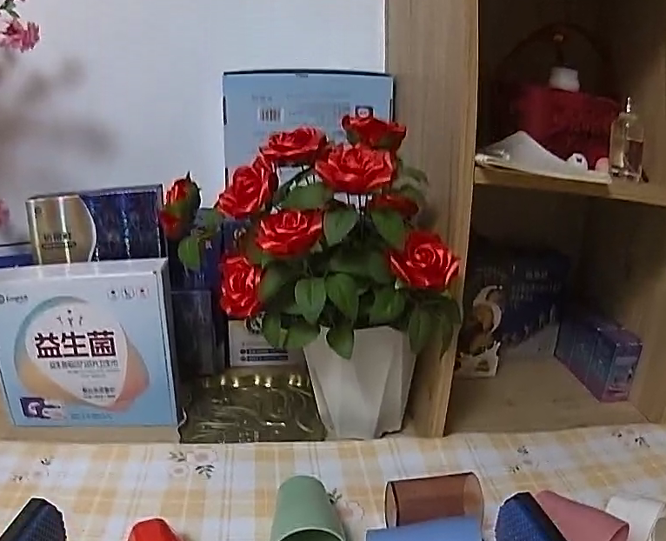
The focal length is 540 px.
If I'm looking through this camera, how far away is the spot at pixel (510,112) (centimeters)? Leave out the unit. 83.0
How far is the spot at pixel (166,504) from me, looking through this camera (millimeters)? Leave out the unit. 533
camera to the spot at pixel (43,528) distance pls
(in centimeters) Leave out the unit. 8.5
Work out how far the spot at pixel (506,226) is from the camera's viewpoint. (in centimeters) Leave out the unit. 99.1
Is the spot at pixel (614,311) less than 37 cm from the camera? No.
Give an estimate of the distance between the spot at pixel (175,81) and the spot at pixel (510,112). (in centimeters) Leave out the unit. 56.6
